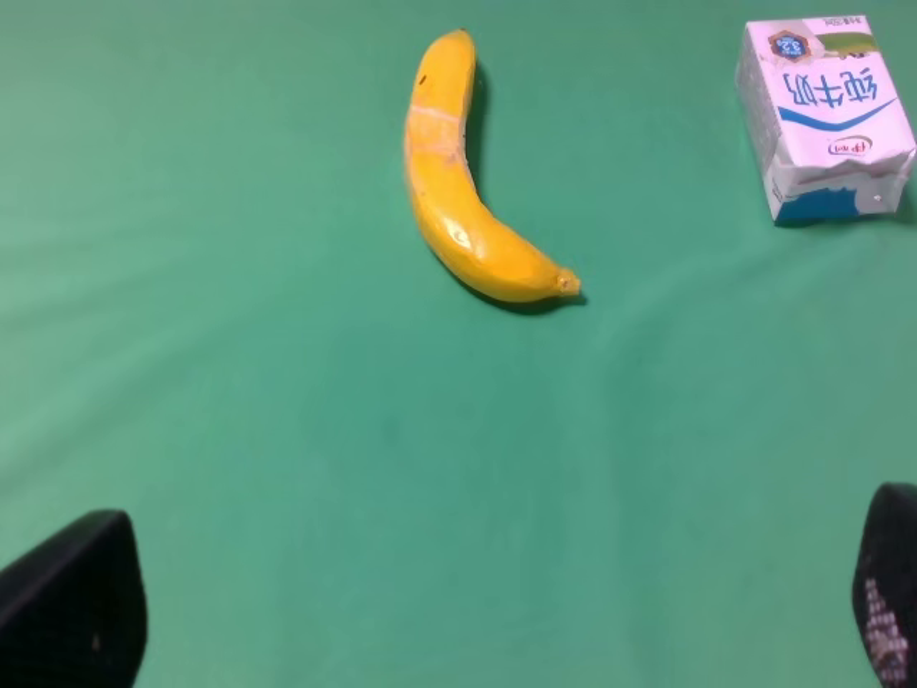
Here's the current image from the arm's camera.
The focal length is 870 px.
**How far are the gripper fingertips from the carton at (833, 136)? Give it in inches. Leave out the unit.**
13.9

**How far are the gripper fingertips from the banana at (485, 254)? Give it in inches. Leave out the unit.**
10.8

